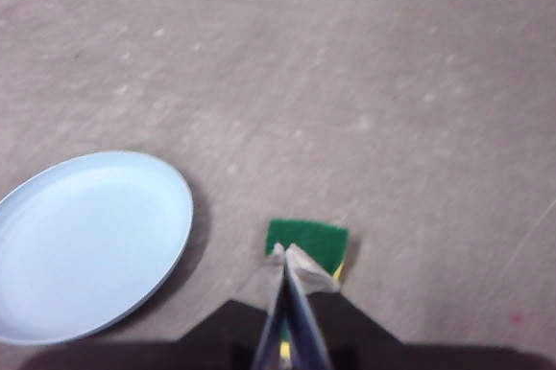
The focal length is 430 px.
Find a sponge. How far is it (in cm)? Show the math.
Position in the image: (322, 240)
Opposite edges: (267, 235), (345, 254)
Size in the image = √((345 - 267)² + (254 - 235)²) = 80 px
Real size ≈ 6.5 cm
Depth = focal length · real size / size in the image = 430 · 6.5 / 80 = 34.9 cm
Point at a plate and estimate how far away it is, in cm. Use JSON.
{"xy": [83, 242], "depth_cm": 40.5}
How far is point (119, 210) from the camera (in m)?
0.428
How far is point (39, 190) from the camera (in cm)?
43.6
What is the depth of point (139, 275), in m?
0.375
